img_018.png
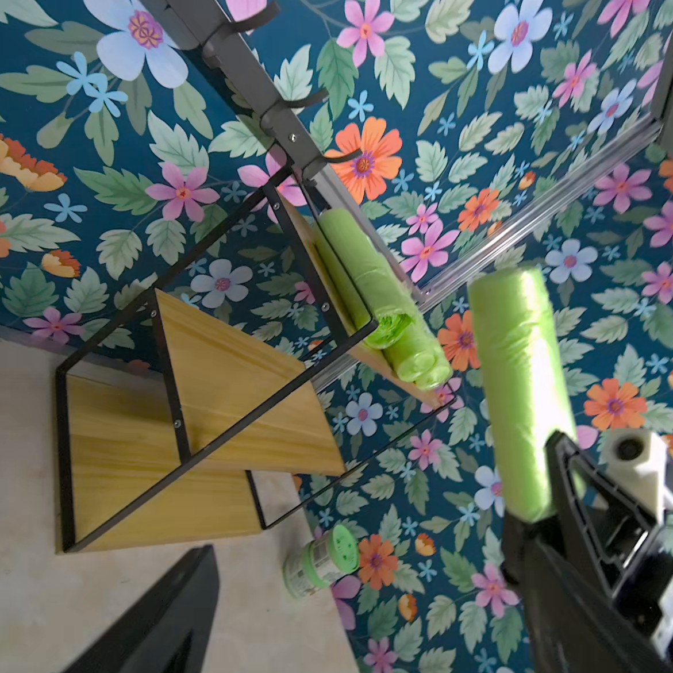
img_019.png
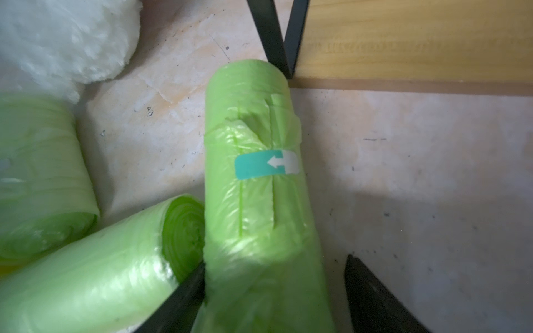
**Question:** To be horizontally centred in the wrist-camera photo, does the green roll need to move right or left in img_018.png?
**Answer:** left

